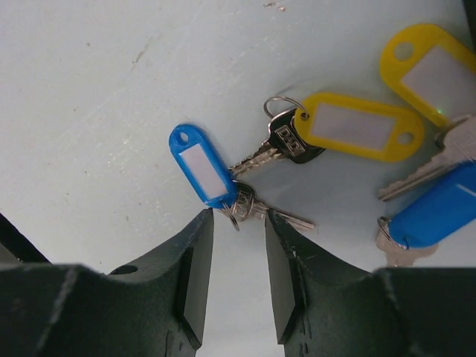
Are the parallel jaws to the right of the blue key tag at (195, 155)? (yes/no)
Yes.
Would the yellow-tagged key at (428, 68) remain out of reach after the fingertips travel 9 inches straight toward it? (yes/no)
No.
In the camera image, which side of the small silver key at (458, 141) is the gripper on: left or right?
Left.
Vertical direction only, in the image: which way is the yellow-tagged key at (428, 68) from the small silver key at (458, 141), up or down?
Up.
To drag the yellow-tagged key at (428, 68) across to the blue key tag at (195, 155), does it go up or down in the image?
Down.
